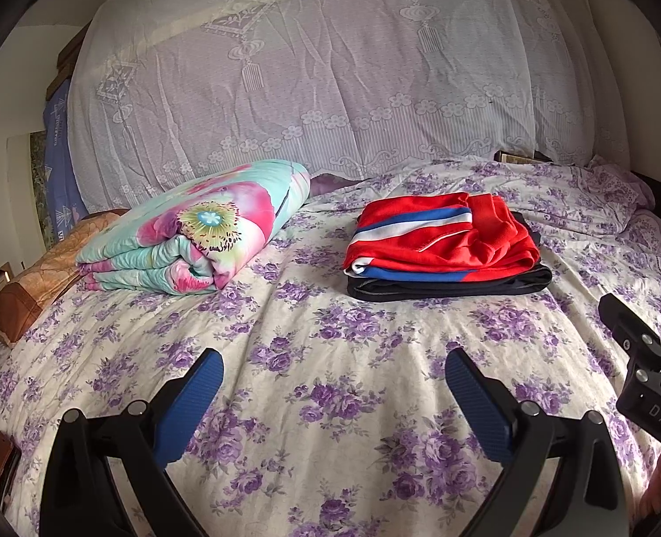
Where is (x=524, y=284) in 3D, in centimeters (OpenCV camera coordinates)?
(23.4, 1.7, 26.7)

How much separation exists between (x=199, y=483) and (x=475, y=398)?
17.9 centimetres

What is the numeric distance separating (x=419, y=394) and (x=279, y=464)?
0.369 ft

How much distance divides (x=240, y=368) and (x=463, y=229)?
11.39 inches

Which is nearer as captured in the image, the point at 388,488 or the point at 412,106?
the point at 388,488

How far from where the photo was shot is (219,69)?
1.736 ft

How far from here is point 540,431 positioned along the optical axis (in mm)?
47

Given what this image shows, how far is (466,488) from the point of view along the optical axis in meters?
0.10

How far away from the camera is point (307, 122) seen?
1.965 feet

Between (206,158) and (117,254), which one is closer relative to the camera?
(117,254)

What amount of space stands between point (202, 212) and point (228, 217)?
0.123ft

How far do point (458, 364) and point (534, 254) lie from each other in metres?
0.25

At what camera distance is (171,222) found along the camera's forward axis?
1.023 feet

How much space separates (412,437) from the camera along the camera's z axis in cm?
14.9

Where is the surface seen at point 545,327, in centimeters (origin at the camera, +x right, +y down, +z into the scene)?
(21.7, 5.7, 20.5)

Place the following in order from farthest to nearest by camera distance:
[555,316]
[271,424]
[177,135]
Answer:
[177,135], [555,316], [271,424]

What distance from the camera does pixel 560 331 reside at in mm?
194

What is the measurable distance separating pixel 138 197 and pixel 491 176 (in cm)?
101.0

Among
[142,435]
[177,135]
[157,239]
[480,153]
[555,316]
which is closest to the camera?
[142,435]

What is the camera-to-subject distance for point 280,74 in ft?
1.77

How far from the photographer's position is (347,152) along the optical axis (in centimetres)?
62.7

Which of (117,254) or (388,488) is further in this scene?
(117,254)

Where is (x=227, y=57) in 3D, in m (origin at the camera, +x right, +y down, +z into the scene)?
(-0.271, -0.559, 0.513)
